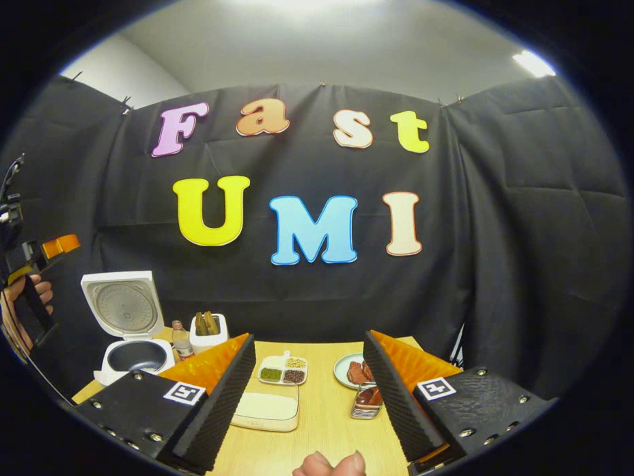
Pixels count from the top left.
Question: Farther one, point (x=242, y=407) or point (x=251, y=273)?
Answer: point (x=251, y=273)

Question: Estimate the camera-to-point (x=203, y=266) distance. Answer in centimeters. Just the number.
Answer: 80.3

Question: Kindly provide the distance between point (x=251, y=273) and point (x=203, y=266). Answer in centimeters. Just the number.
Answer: 20.8

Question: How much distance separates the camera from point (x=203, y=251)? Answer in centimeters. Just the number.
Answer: 79.8

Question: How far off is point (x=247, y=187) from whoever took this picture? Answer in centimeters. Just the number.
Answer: 81.1

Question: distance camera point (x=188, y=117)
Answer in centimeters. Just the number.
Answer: 74.3

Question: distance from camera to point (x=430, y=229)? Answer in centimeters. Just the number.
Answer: 89.8

